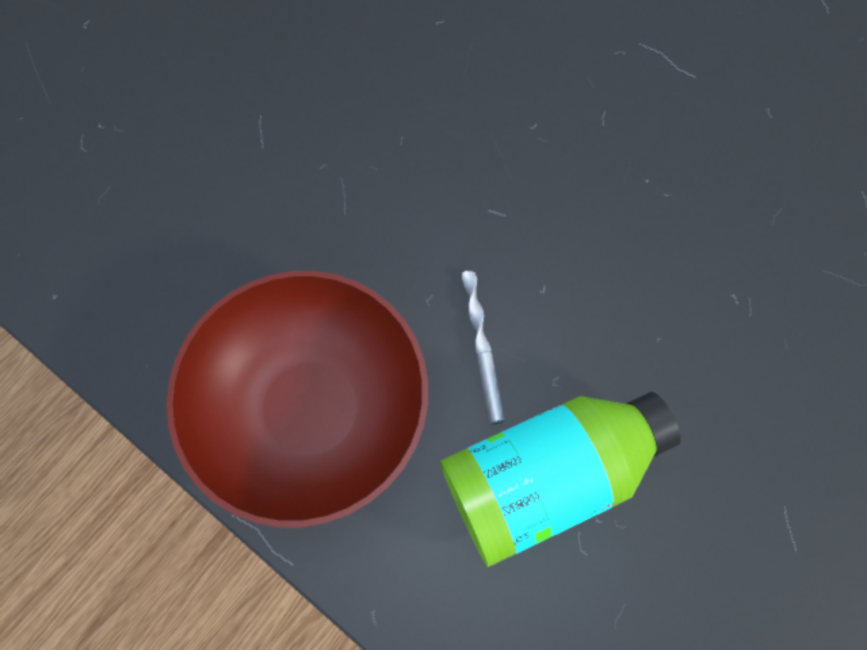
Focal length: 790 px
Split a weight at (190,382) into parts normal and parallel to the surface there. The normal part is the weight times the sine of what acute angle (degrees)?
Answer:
22
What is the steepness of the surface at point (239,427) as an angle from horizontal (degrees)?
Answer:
32
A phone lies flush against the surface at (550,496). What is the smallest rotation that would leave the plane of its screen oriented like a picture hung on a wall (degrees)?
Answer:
66
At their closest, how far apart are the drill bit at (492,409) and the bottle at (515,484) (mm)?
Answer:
14
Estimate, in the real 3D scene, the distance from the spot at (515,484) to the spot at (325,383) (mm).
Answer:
126
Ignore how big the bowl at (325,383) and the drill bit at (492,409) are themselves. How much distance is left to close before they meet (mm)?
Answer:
40
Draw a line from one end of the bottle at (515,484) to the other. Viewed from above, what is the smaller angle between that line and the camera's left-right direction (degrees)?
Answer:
25
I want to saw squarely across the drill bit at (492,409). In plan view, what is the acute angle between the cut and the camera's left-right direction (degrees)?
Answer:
8
